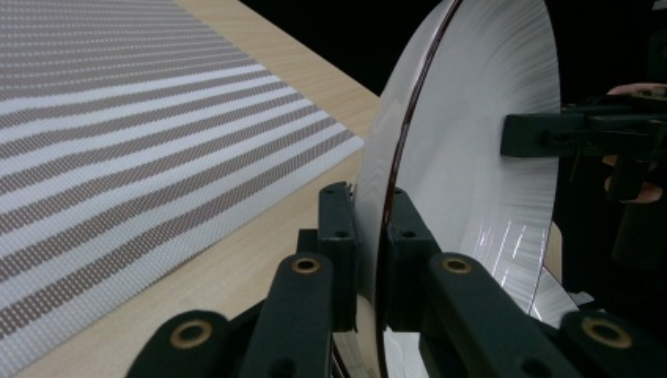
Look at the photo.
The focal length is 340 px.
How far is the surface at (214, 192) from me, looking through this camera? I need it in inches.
Looks like 8.6 in.
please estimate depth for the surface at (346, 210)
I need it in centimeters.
Looks like 9.3 cm.
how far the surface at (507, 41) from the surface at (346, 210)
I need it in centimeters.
Roughly 12.1 cm.
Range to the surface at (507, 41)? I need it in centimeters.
Its depth is about 15.4 cm.
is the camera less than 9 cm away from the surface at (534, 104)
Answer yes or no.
no
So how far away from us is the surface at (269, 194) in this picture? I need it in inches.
Roughly 9.4 in from the viewpoint.
